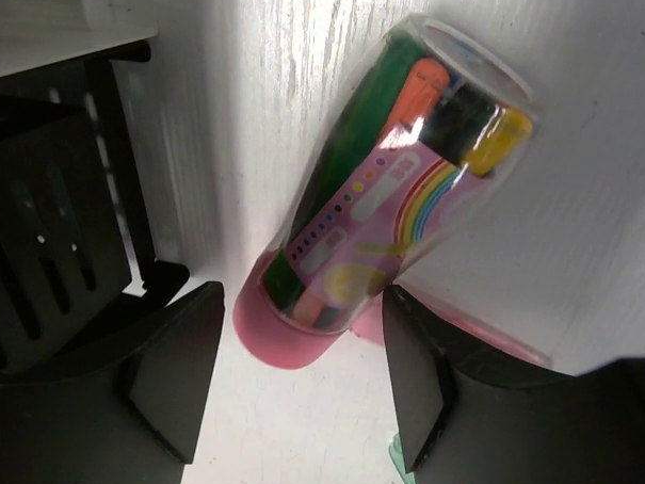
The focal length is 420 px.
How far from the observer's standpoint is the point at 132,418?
7.9 cm

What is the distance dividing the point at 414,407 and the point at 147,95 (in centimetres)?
14.4

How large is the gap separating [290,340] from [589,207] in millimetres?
109

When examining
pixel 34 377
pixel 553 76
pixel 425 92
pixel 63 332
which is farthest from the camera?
pixel 63 332

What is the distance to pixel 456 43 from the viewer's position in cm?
10.9

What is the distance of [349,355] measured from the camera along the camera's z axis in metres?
0.206

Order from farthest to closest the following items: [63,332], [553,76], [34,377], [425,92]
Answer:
[63,332] > [553,76] > [425,92] > [34,377]

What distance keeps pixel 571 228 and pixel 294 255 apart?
9.4cm

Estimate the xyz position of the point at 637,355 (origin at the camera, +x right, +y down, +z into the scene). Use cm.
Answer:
(12.2, 4.4, 16.1)

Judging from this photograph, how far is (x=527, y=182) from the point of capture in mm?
138

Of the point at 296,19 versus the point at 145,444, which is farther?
the point at 296,19

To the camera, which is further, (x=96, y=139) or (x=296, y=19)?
(x=96, y=139)

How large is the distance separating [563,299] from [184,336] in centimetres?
13.6

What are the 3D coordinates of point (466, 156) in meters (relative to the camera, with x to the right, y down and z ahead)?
(0.033, -0.019, 0.095)

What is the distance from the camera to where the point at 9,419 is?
5.0 centimetres

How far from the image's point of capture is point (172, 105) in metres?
0.159

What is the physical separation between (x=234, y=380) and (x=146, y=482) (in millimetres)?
162

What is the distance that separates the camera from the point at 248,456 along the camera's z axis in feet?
0.953

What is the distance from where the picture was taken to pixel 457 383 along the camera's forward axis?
0.227 ft

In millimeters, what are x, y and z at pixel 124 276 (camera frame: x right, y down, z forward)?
(-84, 15, 176)

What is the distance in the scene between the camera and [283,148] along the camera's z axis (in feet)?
0.511

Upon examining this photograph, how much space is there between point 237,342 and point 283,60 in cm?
14.7

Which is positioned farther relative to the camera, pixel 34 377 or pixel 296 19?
pixel 296 19
